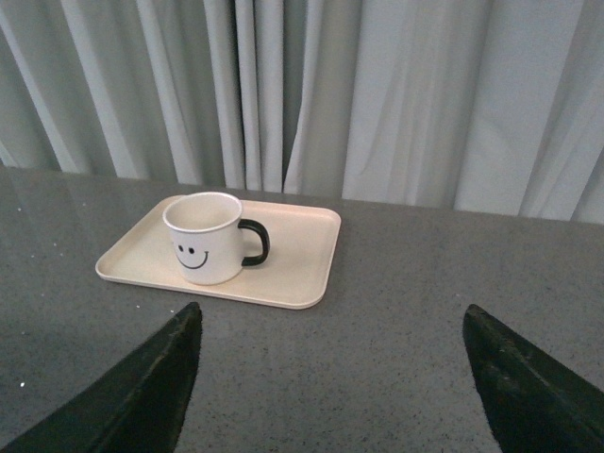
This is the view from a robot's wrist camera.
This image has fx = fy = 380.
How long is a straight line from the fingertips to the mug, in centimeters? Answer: 36.4 centimetres
